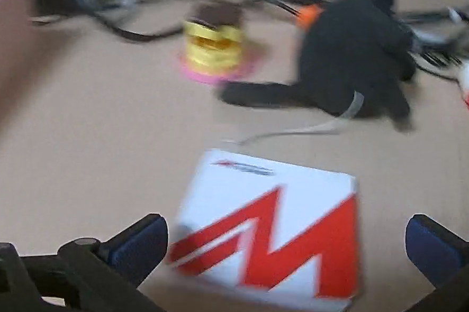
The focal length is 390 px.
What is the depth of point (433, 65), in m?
0.321
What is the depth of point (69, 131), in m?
0.214
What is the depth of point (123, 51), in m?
0.288
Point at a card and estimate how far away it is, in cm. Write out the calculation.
Pixel: (275, 239)
Edges: (179, 213), (359, 249)
Apparent span = sqrt((359 - 179)^2 + (249 - 213)^2) = 184 px
Physical span ≈ 8.4 cm
Distance = focal length * physical span / apparent span = 390 * 8.4 / 184 = 17.8 cm
